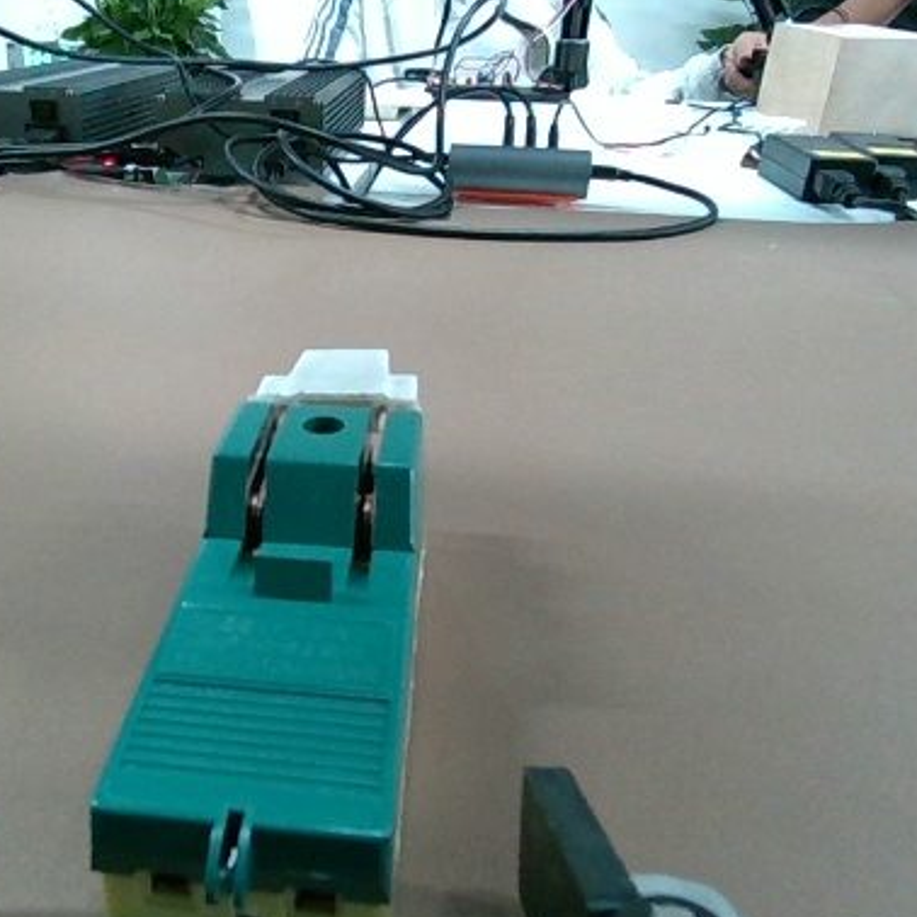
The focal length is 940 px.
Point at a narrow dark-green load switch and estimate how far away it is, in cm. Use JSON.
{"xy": [248, 799], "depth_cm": 13.1}
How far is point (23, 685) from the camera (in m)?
0.20
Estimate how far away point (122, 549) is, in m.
0.24
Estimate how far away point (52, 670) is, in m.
0.20
